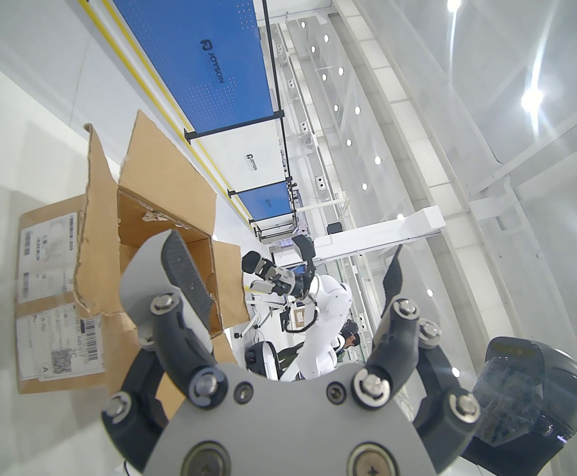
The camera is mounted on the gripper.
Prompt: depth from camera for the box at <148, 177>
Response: About 0.33 m

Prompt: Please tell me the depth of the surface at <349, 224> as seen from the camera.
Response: About 7.09 m

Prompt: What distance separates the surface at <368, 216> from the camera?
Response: About 6.80 m

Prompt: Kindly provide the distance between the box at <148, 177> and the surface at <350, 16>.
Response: About 8.30 m

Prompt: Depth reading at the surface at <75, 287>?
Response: About 0.15 m

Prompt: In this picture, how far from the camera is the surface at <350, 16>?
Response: About 5.69 m

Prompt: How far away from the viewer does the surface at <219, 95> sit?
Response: About 2.14 m

